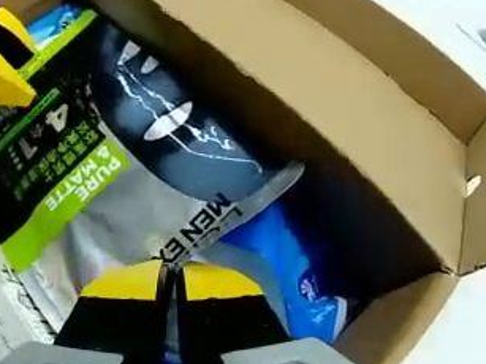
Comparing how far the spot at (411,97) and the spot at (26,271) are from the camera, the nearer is the spot at (26,271).
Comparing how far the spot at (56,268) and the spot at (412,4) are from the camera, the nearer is the spot at (56,268).
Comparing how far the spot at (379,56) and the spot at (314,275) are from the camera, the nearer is the spot at (314,275).
